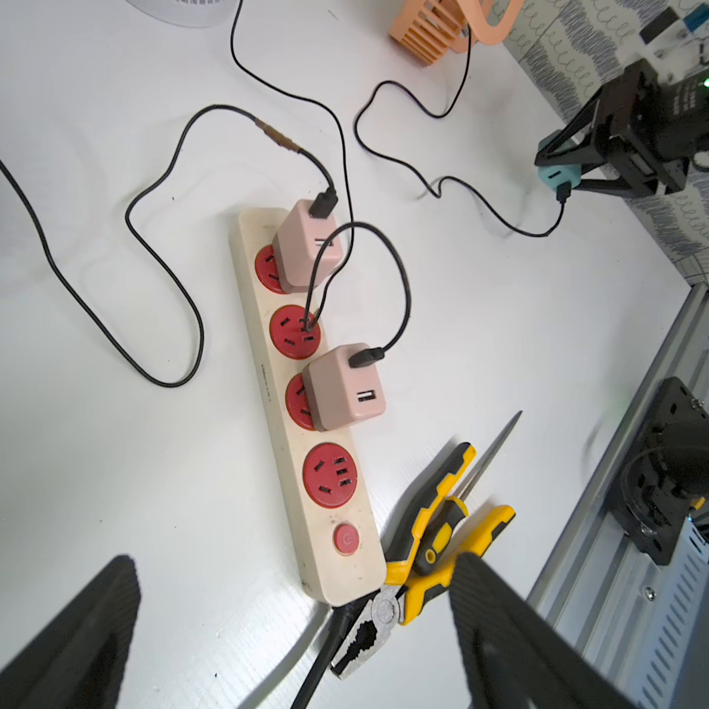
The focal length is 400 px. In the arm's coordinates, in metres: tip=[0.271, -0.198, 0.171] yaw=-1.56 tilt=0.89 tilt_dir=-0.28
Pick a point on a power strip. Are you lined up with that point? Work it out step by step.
Power strip: pixel (349, 577)
Where the gripper would land, going straight down: (206, 539)
Gap right in the image ~ 0.079 m
Gap up in the image ~ -0.019 m
Image right, in the arm's axes = (cos(yaw), sin(yaw)) = (cos(-1.56), sin(-1.56)) = (0.011, -1.000)
Image up, in the arm's axes = (-sin(yaw), cos(yaw)) = (1.000, 0.011)
Move = gap right * image right + gap up * image up = 0.079 * (0.011, -1.000) + (-0.019) * (1.000, 0.011) = (-0.018, -0.079) m
Goal = tip + move = (0.271, -0.198) + (-0.018, -0.079) = (0.253, -0.277) m
Distance to move = sqrt((-0.018)**2 + (-0.079)**2) = 0.081 m
Lined up (within 0.02 m)? 0.081 >= 0.02, so no
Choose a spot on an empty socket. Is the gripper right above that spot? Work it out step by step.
Empty socket: pixel (331, 477)
Where the gripper would land, going straight down: (206, 539)
Gap right in the image ~ 0.068 m
Gap up in the image ~ 0.032 m
Image right, in the arm's axes = (cos(yaw), sin(yaw)) = (cos(-1.56), sin(-1.56)) = (0.011, -1.000)
Image up, in the arm's axes = (-sin(yaw), cos(yaw)) = (1.000, 0.011)
Move = gap right * image right + gap up * image up = 0.068 * (0.011, -1.000) + 0.032 * (1.000, 0.011) = (0.033, -0.068) m
Goal = tip + move = (0.271, -0.198) + (0.033, -0.068) = (0.304, -0.266) m
Distance to move = sqrt(0.033**2 + (-0.068)**2) = 0.076 m
Lined up (within 0.02 m)? 0.076 >= 0.02, so no
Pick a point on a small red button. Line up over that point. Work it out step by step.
Small red button: pixel (346, 541)
Where the gripper would land, going straight down: (206, 539)
Gap right in the image ~ 0.077 m
Gap up in the image ~ -0.001 m
Image right, in the arm's axes = (cos(yaw), sin(yaw)) = (cos(-1.56), sin(-1.56)) = (0.011, -1.000)
Image up, in the arm's axes = (-sin(yaw), cos(yaw)) = (1.000, 0.011)
Move = gap right * image right + gap up * image up = 0.077 * (0.011, -1.000) + (-0.001) * (1.000, 0.011) = (0.000, -0.077) m
Goal = tip + move = (0.271, -0.198) + (0.000, -0.077) = (0.271, -0.275) m
Distance to move = sqrt(0.000**2 + (-0.077)**2) = 0.077 m
Lined up before the move (within 0.02 m)? 0.077 >= 0.02, so no
